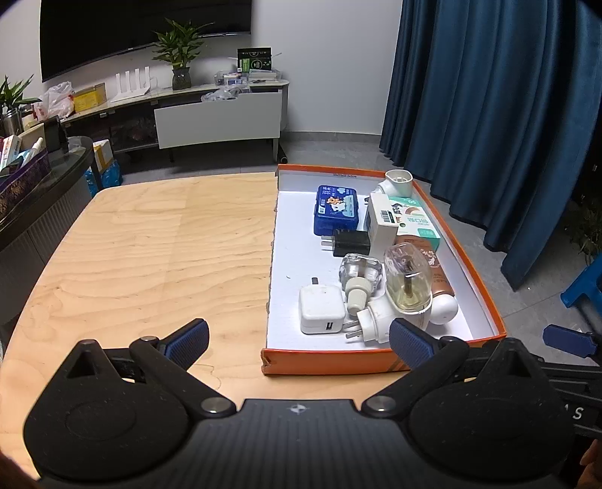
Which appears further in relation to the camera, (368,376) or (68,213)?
(68,213)

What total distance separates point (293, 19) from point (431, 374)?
5.932ft

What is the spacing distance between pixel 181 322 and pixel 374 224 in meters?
0.24

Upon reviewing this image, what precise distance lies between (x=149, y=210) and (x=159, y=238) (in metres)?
0.09

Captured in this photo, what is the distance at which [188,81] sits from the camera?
1.18 m

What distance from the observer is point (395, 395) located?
6.3 cm

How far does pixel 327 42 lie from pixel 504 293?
161.9cm

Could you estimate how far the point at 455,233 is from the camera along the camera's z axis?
109.1 cm

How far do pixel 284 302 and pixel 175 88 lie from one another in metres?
1.44

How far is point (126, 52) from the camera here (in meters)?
1.05

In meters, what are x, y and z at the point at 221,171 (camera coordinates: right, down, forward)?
(-0.413, -0.446, 1.377)

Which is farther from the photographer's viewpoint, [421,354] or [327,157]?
[327,157]

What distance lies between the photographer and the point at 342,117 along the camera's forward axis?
66.35 inches

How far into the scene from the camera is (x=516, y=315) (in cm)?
75.8

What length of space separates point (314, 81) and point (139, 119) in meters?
1.06

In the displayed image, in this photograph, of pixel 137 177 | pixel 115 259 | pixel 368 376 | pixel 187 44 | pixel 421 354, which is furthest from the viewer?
pixel 137 177

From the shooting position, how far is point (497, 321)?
0.22 m

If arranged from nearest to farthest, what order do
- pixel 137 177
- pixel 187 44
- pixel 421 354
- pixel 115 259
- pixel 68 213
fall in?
pixel 421 354
pixel 115 259
pixel 68 213
pixel 187 44
pixel 137 177

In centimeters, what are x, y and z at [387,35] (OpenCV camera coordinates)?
(54.7, -138.6, 127.7)

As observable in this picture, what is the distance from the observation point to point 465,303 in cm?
28.0

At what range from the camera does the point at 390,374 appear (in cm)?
23.1

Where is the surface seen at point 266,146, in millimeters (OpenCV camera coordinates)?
(-205, -676, 1614)

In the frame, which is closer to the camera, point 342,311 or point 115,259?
point 342,311
